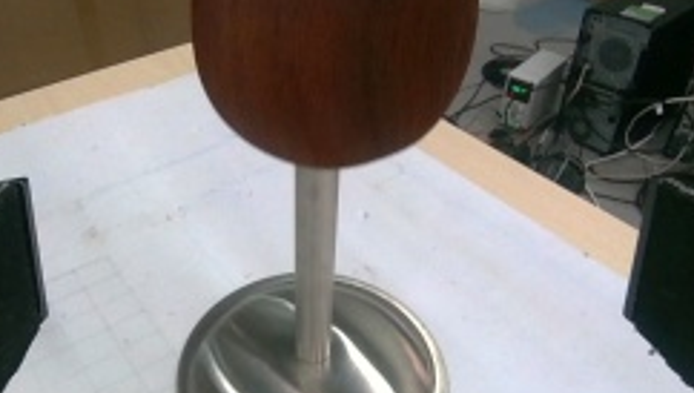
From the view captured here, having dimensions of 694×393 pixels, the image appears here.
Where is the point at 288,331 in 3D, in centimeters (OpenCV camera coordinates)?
(-3.5, 7.9, 36.6)

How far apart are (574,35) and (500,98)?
595 millimetres

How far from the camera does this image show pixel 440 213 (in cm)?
46.8

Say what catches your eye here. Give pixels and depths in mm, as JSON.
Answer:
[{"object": "stand", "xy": [314, 385], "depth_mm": 337}]

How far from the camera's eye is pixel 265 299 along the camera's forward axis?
384mm

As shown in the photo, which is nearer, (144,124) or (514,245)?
(514,245)

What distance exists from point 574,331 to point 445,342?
0.253ft

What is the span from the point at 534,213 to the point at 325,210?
25.8 cm

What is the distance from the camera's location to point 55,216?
1.441ft

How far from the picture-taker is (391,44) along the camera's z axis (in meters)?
0.164

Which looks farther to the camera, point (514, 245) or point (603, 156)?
point (603, 156)

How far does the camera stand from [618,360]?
14.68 inches

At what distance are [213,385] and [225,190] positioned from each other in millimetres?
178

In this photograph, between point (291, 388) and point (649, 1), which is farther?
point (649, 1)

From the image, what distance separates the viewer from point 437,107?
0.589ft

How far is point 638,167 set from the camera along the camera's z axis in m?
1.689

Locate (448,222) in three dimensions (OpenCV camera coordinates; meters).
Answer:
(0.071, 0.018, 0.460)

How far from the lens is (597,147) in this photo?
1.722m
